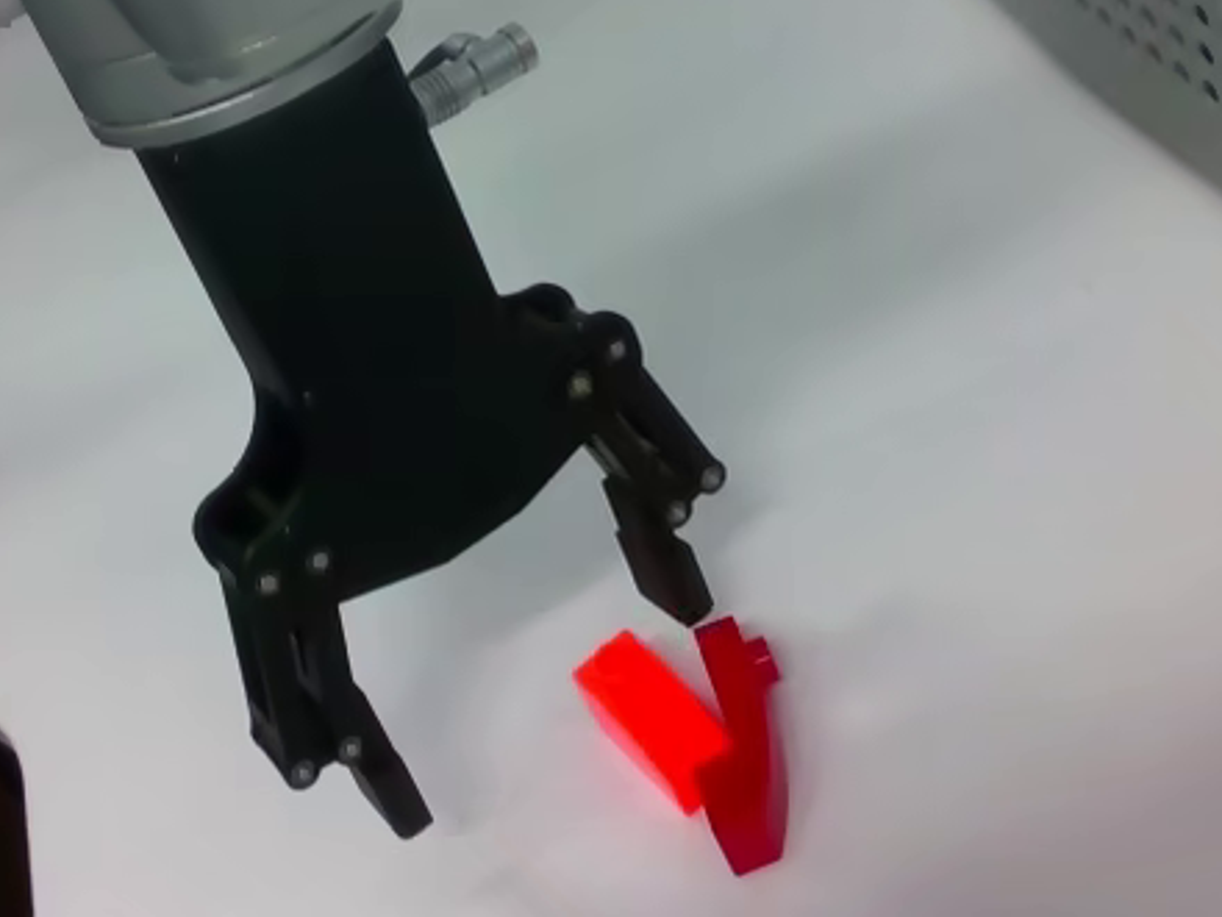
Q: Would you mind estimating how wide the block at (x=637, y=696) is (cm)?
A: 1.7cm
